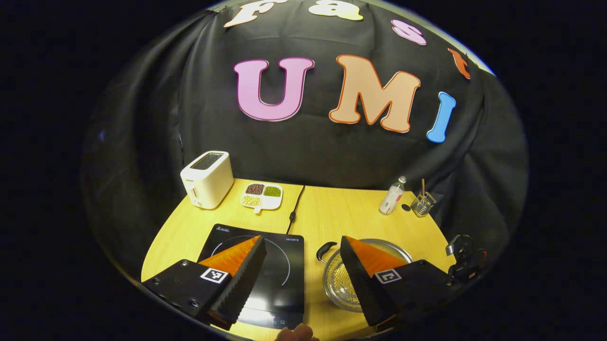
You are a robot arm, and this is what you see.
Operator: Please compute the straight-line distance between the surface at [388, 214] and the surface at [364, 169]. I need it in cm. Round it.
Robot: 24 centimetres.
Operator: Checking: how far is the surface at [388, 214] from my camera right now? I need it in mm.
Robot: 527 millimetres.
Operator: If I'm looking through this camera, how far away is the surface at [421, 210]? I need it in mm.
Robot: 498 millimetres.
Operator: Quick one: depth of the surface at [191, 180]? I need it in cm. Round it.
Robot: 39 centimetres.
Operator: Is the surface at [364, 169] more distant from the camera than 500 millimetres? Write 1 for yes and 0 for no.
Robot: 1
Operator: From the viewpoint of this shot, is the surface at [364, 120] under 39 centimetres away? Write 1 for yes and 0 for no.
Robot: 0
